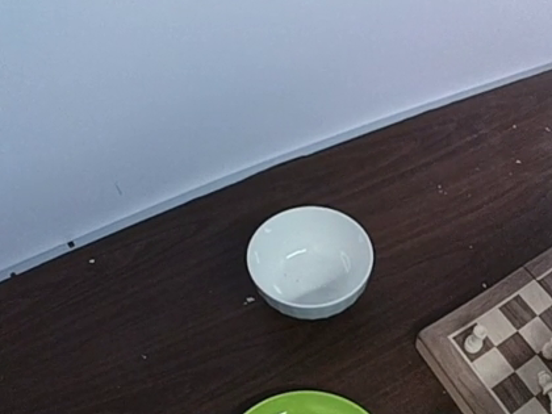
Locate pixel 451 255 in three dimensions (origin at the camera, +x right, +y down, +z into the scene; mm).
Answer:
(196, 55, 468)

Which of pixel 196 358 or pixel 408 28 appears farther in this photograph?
pixel 408 28

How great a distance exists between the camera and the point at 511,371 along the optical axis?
0.341 meters

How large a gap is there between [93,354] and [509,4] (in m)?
0.790

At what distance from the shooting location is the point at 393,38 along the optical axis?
1.901 feet

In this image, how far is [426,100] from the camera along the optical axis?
0.690 metres

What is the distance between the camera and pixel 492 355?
0.355m

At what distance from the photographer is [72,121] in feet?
1.529

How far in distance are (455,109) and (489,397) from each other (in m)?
0.470

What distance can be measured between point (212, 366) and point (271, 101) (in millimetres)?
336

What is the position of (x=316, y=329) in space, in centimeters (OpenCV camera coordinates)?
(3.9, 12.2, 42.9)

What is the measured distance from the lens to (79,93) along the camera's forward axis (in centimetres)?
45.0

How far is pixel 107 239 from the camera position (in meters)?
0.547

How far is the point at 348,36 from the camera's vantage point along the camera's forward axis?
54.7cm

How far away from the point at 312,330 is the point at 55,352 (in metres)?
0.287

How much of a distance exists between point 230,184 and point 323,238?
0.184m

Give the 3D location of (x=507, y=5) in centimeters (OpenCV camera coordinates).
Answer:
(38.2, -34.1, 61.9)

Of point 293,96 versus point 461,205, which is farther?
point 293,96

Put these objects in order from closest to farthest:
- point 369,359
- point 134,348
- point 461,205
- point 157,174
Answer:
point 369,359 → point 134,348 → point 461,205 → point 157,174

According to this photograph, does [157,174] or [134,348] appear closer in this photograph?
[134,348]

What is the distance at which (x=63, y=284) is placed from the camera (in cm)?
50.5

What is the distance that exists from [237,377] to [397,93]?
47.6 centimetres

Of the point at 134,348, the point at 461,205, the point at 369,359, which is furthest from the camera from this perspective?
the point at 461,205
